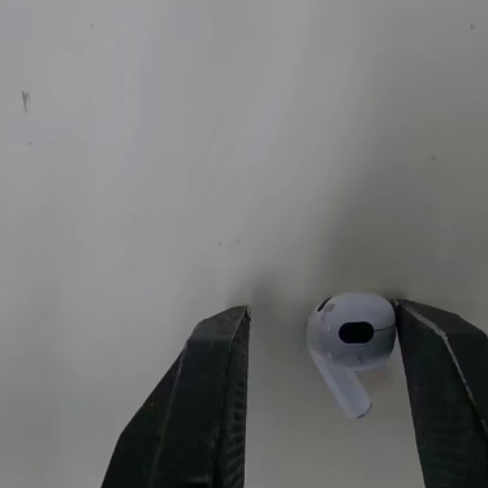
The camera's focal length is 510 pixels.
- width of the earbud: 16mm
